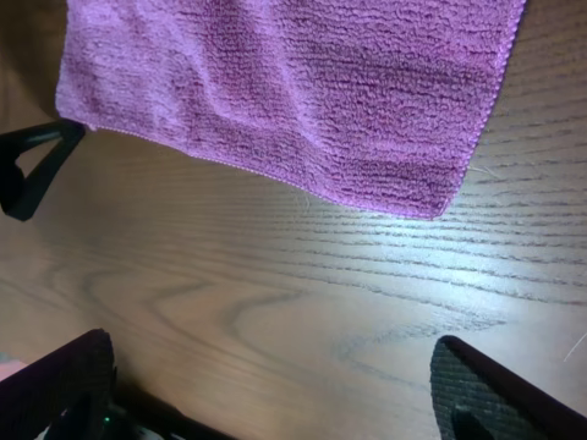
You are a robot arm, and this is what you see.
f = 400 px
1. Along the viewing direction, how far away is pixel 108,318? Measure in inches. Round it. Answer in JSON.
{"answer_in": 17}
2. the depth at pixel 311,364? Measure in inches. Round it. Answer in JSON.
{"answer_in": 11}
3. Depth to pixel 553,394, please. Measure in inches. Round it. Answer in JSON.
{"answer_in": 8}
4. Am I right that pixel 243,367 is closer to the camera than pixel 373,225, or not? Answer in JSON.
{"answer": false}
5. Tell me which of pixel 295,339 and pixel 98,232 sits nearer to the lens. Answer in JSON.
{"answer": "pixel 295,339"}
